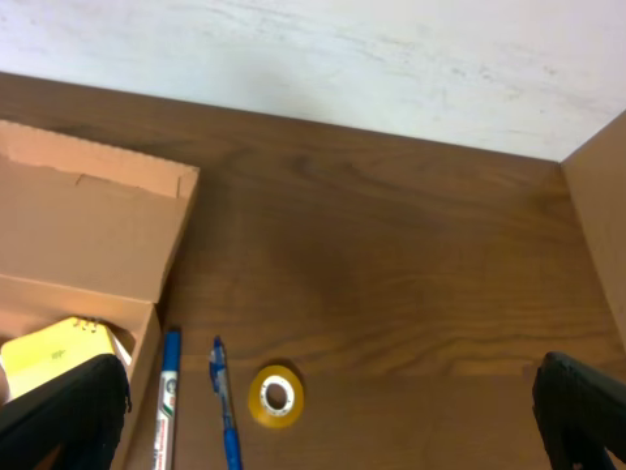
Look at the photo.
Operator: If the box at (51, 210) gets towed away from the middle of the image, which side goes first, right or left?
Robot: Left.
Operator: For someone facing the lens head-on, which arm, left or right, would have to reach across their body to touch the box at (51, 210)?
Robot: Left.
